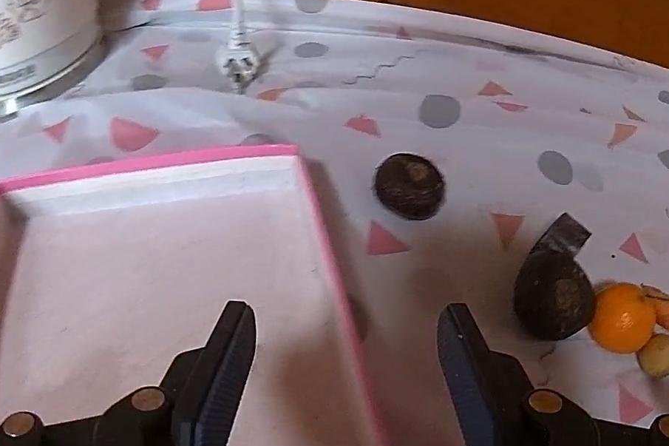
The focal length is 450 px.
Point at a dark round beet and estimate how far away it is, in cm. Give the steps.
Position in the image: (407, 185)
Edges: (377, 169), (442, 202)
Apparent size = sqrt((442 - 377)^2 + (202 - 169)^2) = 73 px
Physical size: about 4.3 cm
Distance = focal length * physical size / apparent size = 450 * 4.3 / 73 = 26.5 cm
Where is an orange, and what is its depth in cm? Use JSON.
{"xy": [621, 325], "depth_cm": 20.1}
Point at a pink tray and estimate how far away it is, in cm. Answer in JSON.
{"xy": [99, 271], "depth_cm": 21.0}
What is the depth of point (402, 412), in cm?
18.0
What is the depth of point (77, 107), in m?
0.286
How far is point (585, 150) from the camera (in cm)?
33.4
